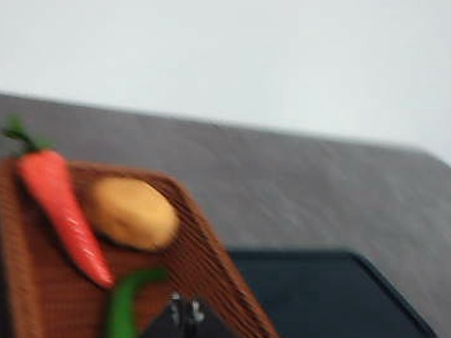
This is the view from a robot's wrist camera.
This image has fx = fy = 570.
**To get to the pepper at column 119, row 329 in this view, which way must the carrot at column 43, row 171 slide, left or right?**
right

**Would moving right or moving left take the gripper away from the wicker basket at column 57, row 306?**
right

**Compared to the carrot at column 43, row 171, is the pepper at column 119, row 329 down or up on screen?**
down

**Starting at the wicker basket at column 57, row 306 in the picture, would you move down or up to reach the carrot at column 43, row 171?**
up

